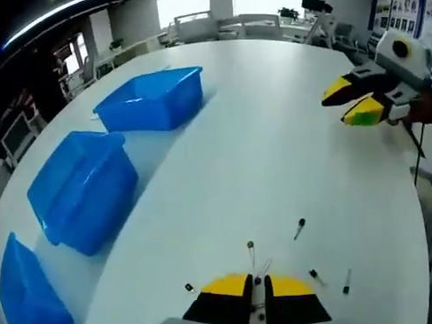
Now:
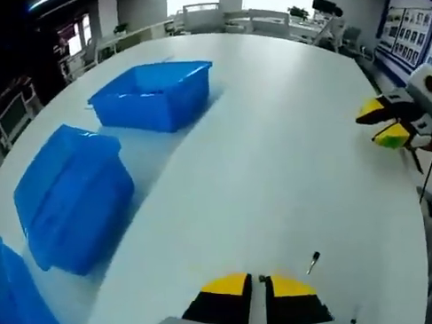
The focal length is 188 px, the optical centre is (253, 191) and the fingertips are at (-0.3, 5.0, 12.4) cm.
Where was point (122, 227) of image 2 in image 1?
[127, 211]
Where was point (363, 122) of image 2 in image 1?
[332, 103]
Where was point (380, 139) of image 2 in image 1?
[350, 118]
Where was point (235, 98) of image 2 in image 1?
[229, 97]
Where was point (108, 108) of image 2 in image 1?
[113, 115]
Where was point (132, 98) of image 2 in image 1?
[134, 103]
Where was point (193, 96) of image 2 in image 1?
[188, 98]
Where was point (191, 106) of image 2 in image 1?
[186, 106]
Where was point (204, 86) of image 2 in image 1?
[197, 89]
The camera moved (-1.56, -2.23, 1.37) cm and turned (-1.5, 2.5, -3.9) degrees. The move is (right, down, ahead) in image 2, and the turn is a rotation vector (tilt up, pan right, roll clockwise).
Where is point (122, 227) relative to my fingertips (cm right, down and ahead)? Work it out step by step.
In image 1: (127, 211)
Lens distortion: too large to triangulate
Depth ≈ 13.3 cm
Right of the camera ≈ -11.5 cm
Down from the camera ≈ 3.2 cm
Offset = (right, down, depth) - fingertips = (-11.5, 3.2, 13.3) - (-0.3, 5.0, 12.4) = (-11.2, -1.8, 0.9) cm
Between the fingers? no
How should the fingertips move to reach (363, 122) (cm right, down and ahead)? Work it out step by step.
In image 1: (332, 103)
Lens distortion: too large to triangulate
Depth ≈ 18.3 cm
Right of the camera ≈ 13.0 cm
Down from the camera ≈ -8.2 cm
Offset = (right, down, depth) - fingertips = (13.0, -8.2, 18.3) - (-0.3, 5.0, 12.4) = (13.3, -13.2, 5.9) cm
Between the fingers? no
